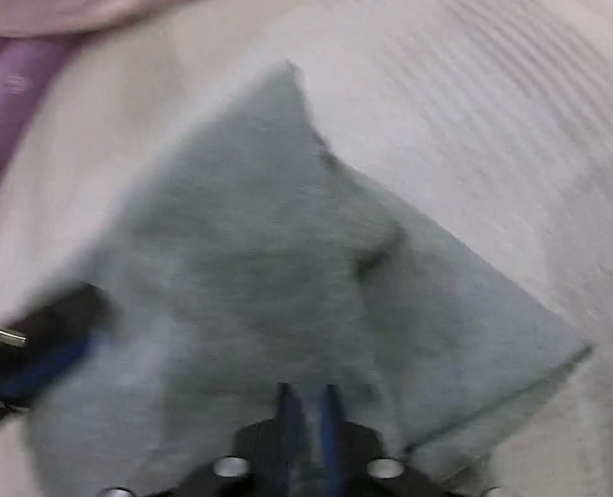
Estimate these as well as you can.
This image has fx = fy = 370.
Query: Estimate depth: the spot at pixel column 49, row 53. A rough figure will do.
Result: 36 centimetres
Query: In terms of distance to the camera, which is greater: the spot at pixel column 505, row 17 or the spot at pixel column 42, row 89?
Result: the spot at pixel column 42, row 89
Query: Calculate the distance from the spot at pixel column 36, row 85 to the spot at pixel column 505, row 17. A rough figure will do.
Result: 57 centimetres
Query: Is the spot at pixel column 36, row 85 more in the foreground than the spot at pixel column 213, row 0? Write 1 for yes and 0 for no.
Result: 0
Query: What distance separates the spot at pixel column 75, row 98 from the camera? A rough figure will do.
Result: 39 centimetres
